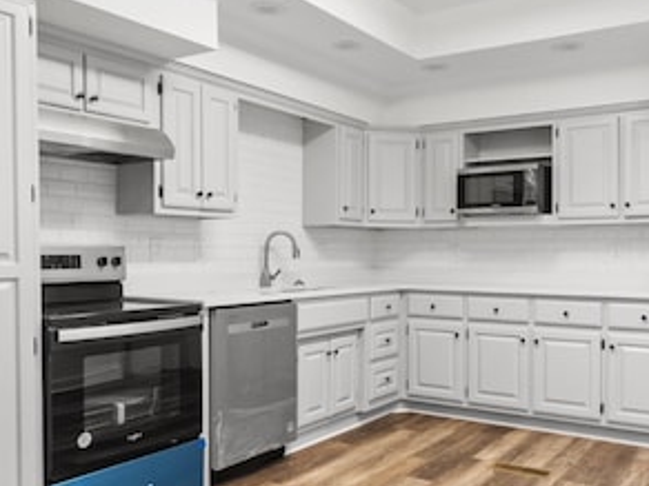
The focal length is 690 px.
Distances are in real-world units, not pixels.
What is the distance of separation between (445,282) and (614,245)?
4.35 ft

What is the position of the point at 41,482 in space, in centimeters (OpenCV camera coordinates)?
(-109, 94, 279)

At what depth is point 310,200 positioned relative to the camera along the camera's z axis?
521cm

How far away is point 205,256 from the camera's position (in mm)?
4425

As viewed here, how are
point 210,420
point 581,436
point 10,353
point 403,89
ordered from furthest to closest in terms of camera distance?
point 403,89 → point 581,436 → point 210,420 → point 10,353

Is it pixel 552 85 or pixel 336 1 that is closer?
pixel 336 1

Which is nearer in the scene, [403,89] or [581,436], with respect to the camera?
[581,436]

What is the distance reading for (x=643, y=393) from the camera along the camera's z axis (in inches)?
158

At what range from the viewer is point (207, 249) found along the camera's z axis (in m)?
4.44

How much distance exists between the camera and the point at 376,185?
533 cm

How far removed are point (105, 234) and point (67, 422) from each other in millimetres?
1241

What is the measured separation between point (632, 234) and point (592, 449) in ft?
5.12

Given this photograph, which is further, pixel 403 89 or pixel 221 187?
pixel 403 89

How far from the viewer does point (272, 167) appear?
5.00 metres

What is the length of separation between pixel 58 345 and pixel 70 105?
1117 millimetres

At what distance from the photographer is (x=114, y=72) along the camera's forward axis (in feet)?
11.4

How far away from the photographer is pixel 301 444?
425 centimetres

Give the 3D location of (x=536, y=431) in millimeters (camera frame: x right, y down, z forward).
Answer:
(1423, 1264, 4483)

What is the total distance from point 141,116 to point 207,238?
105 centimetres

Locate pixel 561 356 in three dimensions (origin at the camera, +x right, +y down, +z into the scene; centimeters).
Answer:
(154, 74, 436)

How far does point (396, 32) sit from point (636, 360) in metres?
2.53

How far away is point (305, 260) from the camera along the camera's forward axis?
5.20 m

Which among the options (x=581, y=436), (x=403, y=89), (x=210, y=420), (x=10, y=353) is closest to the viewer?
(x=10, y=353)
